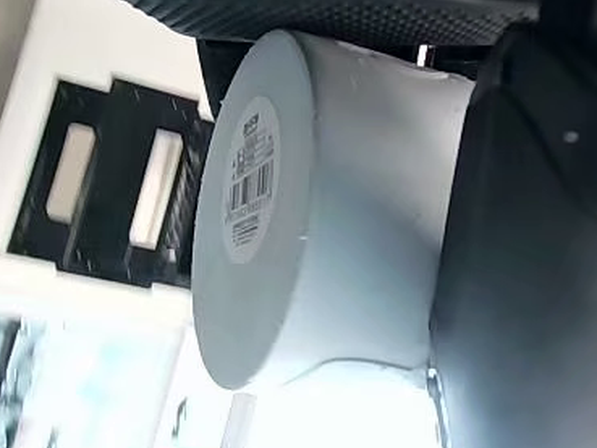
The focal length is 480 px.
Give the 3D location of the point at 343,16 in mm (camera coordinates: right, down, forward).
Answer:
(8, -36, 80)

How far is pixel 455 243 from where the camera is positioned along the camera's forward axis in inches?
2.47

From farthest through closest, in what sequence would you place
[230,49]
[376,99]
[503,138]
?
1. [230,49]
2. [376,99]
3. [503,138]

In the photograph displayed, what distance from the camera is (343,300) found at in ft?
0.226

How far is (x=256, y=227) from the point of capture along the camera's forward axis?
0.083m

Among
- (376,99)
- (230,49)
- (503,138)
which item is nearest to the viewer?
(503,138)

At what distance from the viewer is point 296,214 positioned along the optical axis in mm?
71

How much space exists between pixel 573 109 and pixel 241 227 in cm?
5.9

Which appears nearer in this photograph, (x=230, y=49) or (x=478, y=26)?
(x=478, y=26)

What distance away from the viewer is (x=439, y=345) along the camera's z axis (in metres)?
0.067

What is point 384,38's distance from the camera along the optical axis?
0.087 m

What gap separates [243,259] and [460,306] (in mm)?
40

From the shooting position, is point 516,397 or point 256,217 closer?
point 516,397

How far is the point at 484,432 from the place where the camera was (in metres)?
0.062

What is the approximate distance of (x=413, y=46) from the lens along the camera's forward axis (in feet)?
0.291

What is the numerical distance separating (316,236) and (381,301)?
13mm

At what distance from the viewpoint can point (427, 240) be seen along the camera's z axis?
6.9cm

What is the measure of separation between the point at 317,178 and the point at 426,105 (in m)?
0.023

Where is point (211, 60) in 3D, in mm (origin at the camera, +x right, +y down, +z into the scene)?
(-19, -37, 109)

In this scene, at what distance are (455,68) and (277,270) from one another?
0.060 m

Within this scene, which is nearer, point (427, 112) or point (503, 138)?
point (503, 138)

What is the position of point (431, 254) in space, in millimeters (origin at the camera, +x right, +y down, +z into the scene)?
(19, 4, 69)
